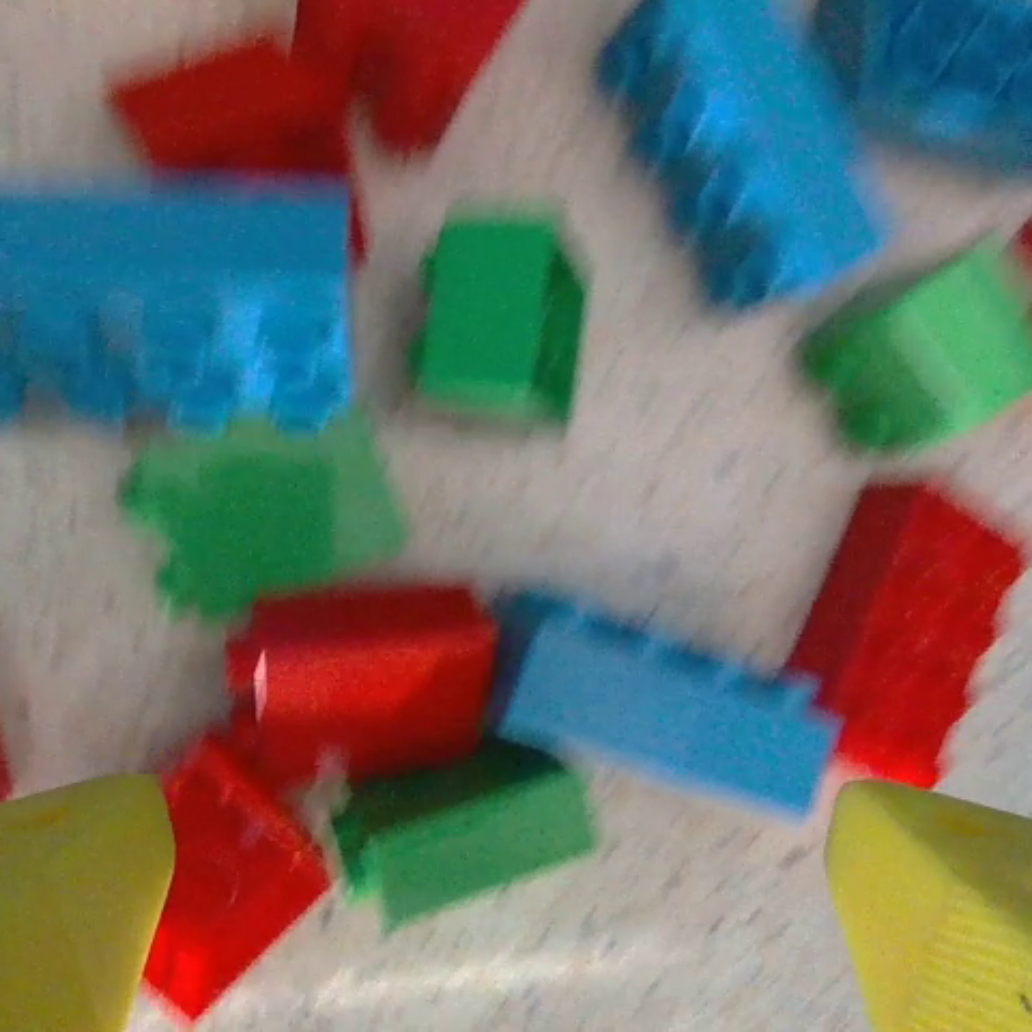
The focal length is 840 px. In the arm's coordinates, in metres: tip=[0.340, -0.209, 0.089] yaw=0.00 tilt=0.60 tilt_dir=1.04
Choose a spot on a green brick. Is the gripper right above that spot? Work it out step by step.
Green brick: pixel (439, 837)
Spot straight below the gripper: (400, 728)
Gap right in the picture: about 0.004 m
Gap up in the picture: about -0.016 m
Picture right, in the arm's axes = (cos(yaw), sin(yaw)) = (cos(0.00), sin(0.00)) = (1.000, 0.000)
Picture up, in the arm's axes = (-sin(yaw), cos(yaw)) = (0.000, 1.000)
Move = gap right * picture right + gap up * picture up = 0.004 * (1.000, 0.000) + (-0.016) * (0.000, 1.000) = (0.004, -0.016) m
New position = tip + move = (0.340, -0.209) + (0.004, -0.016) = (0.344, -0.225) m
Distance to move = sqrt(0.004^2 + (-0.016)^2) = 0.016 m
Lined up (within 0.02 m)? 0.016 < 0.02, so yes
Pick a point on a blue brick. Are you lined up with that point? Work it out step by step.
Blue brick: pixel (177, 302)
Spot straight below the gripper: (400, 728)
Gap right in the picture: about -0.036 m
Gap up in the picture: about 0.064 m
Picture right, in the arm's axes = (cos(yaw), sin(yaw)) = (cos(0.00), sin(0.00)) = (1.000, 0.000)
Picture up, in the arm's axes = (-sin(yaw), cos(yaw)) = (0.000, 1.000)
Move = gap right * picture right + gap up * picture up = -0.036 * (1.000, 0.000) + 0.064 * (0.000, 1.000) = (-0.036, 0.064) m
New position = tip + move = (0.340, -0.209) + (-0.036, 0.064) = (0.304, -0.145) m
Distance to move = sqrt((-0.036)^2 + 0.064^2) = 0.073 m
Lined up (within 0.02 m)? 0.073 >= 0.02, so no
